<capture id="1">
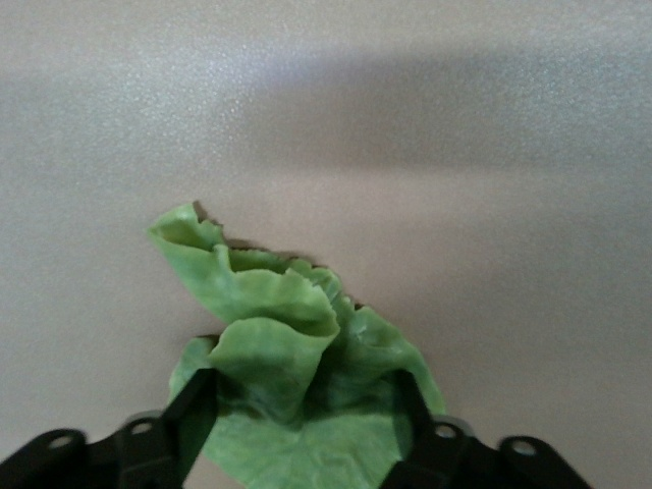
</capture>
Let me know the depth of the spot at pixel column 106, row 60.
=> That's 4.6 inches.
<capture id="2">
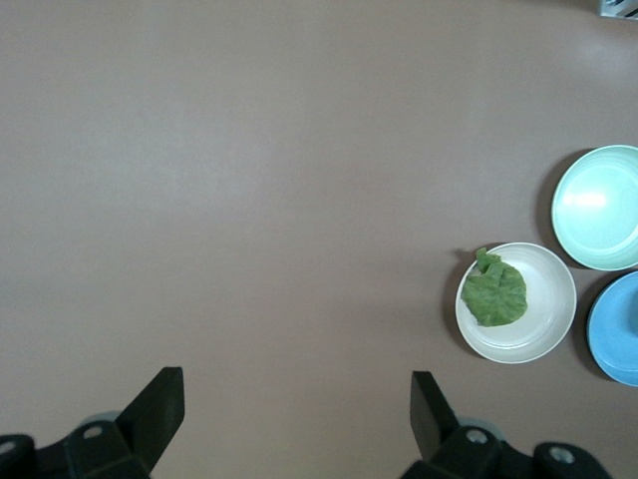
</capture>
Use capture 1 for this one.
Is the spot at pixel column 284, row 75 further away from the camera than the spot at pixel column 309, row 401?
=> Nope
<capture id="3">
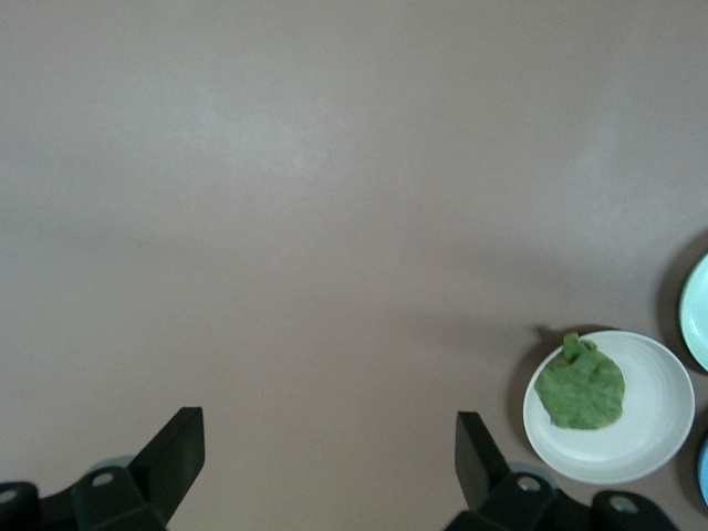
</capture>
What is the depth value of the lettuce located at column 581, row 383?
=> About 20.2 inches from the camera.
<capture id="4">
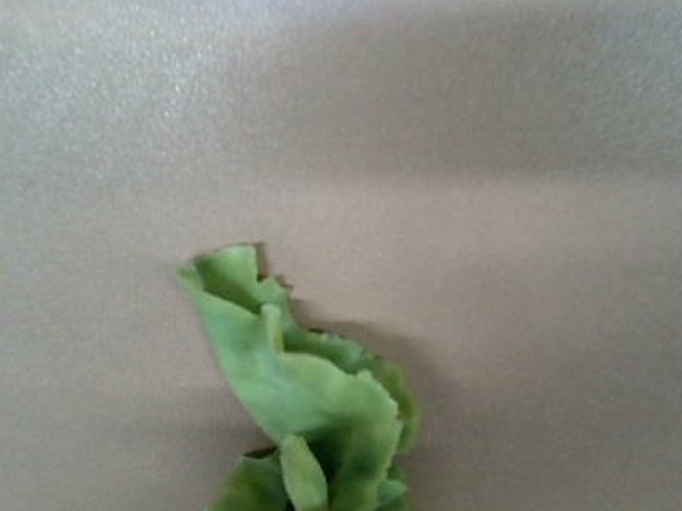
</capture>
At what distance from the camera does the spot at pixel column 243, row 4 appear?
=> It's 5.0 inches away.
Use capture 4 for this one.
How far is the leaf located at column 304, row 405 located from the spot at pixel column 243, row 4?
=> Roughly 3.2 inches in a straight line.
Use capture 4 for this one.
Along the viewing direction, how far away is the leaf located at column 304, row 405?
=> The camera is 5.2 inches from the leaf located at column 304, row 405.
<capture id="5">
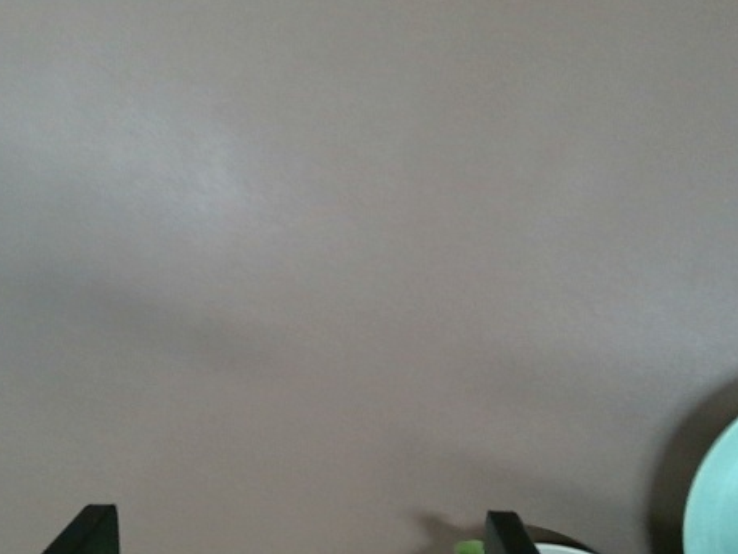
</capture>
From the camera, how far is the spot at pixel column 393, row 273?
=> The depth is 15.9 inches.
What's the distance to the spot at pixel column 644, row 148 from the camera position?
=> It's 15.5 inches away.
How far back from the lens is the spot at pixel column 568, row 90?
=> It's 15.6 inches away.
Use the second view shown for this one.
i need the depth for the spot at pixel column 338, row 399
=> Around 25.3 inches.
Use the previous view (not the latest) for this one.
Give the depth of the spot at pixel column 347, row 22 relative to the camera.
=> Approximately 5.0 inches.
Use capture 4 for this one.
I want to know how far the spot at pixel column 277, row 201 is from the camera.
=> Somewhere near 5.4 inches.
